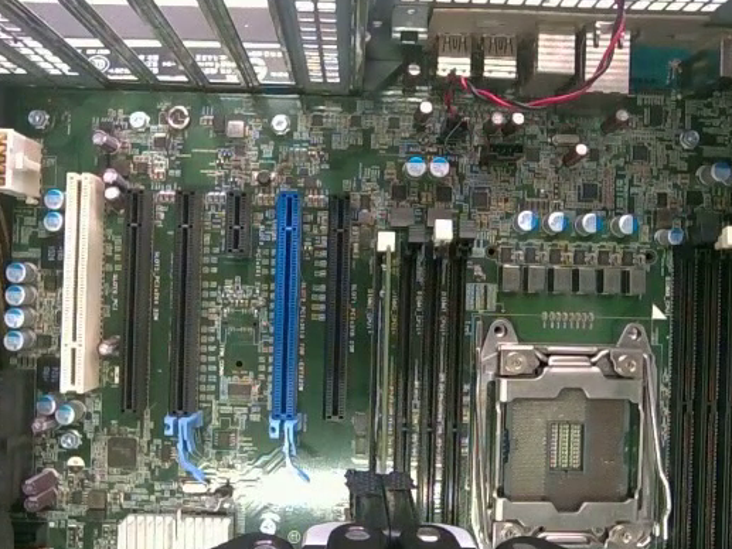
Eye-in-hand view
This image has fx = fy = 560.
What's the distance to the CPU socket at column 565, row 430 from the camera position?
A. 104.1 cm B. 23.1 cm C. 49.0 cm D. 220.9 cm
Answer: B.
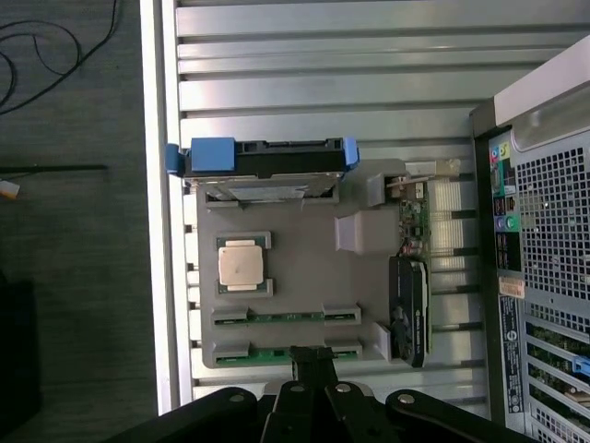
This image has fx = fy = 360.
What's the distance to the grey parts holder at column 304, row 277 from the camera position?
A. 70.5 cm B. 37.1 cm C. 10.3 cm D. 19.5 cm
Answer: B.
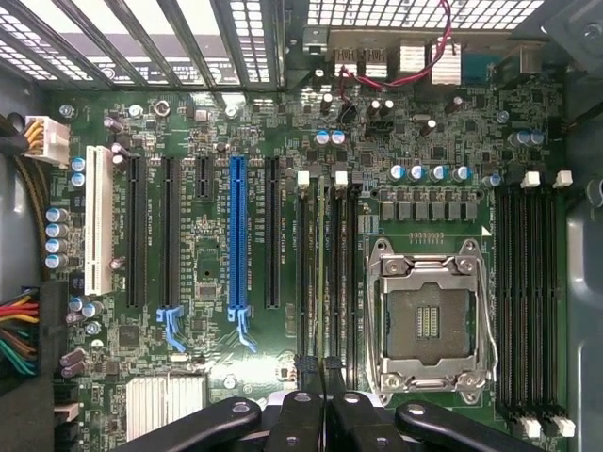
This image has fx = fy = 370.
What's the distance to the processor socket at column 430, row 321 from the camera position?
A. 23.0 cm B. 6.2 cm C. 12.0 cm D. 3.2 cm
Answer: A.
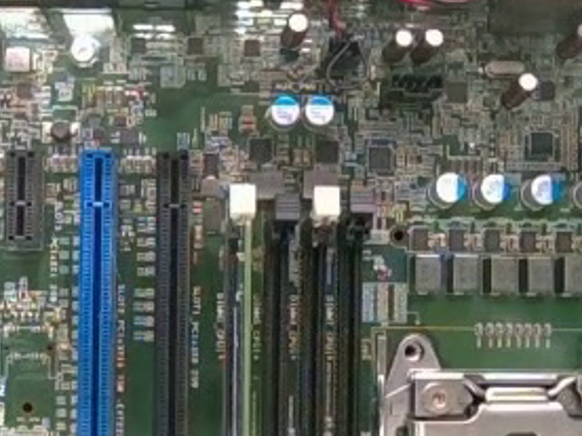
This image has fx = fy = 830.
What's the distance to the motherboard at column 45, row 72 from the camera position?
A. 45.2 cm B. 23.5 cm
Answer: B.
